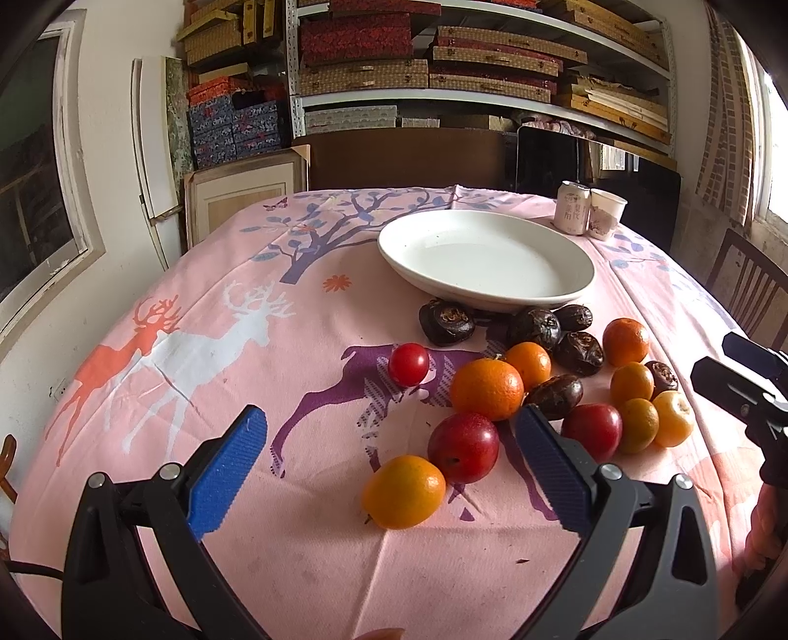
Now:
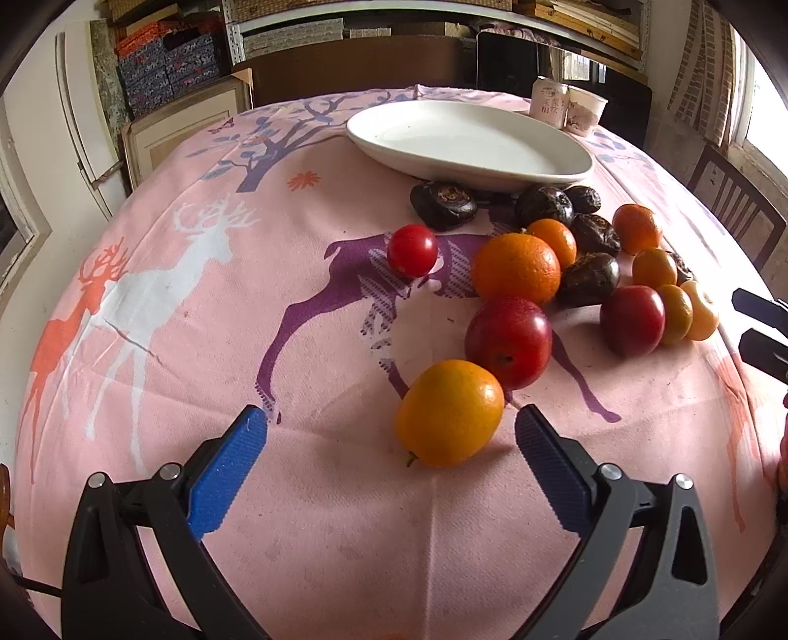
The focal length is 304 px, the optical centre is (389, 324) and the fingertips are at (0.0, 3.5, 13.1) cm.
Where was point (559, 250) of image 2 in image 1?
[530, 372]
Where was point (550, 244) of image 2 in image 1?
[520, 368]
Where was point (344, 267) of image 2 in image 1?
[355, 369]
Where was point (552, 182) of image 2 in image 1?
[546, 303]
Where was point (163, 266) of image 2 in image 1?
[210, 335]
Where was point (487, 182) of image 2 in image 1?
[486, 305]
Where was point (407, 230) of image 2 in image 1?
[406, 347]
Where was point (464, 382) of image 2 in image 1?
[412, 473]
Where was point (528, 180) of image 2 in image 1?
[521, 304]
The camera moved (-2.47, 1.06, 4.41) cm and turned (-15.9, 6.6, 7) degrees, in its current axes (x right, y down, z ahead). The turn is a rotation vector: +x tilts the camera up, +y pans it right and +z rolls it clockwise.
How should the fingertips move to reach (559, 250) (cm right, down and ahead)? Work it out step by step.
Same point in image 1: (530, 372)
Lens distortion: too large to triangulate
Depth by eye ≈ 15.0 cm
Right of the camera ≈ 9.7 cm
Down from the camera ≈ -4.2 cm
Offset = (right, down, depth) - fingertips = (9.7, -4.2, 15.0) - (0.0, 3.5, 13.1) = (9.7, -7.7, 1.9) cm
Between the fingers? no
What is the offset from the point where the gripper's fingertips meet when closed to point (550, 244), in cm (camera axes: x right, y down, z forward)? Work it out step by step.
Same point in image 1: (520, 368)
Lens distortion: too large to triangulate
Depth by eye ≈ 15.1 cm
Right of the camera ≈ 9.1 cm
Down from the camera ≈ -4.5 cm
Offset = (right, down, depth) - fingertips = (9.1, -4.5, 15.1) - (0.0, 3.5, 13.1) = (9.1, -8.0, 2.0) cm
Between the fingers? no
